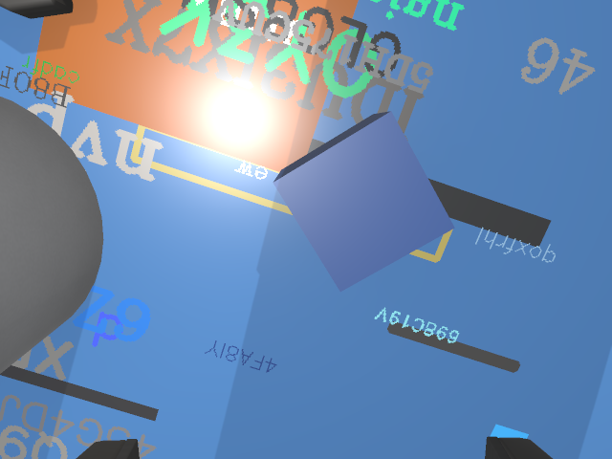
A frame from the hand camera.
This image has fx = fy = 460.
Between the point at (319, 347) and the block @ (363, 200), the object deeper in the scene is the point at (319, 347).
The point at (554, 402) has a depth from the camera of 14.9 cm.
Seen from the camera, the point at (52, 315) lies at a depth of 11.9 cm.
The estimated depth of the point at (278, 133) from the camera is 13.1 cm.
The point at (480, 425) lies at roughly 15.1 cm from the camera.
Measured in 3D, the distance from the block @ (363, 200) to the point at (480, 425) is 9.5 cm.
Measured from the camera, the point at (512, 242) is 13.8 cm away.
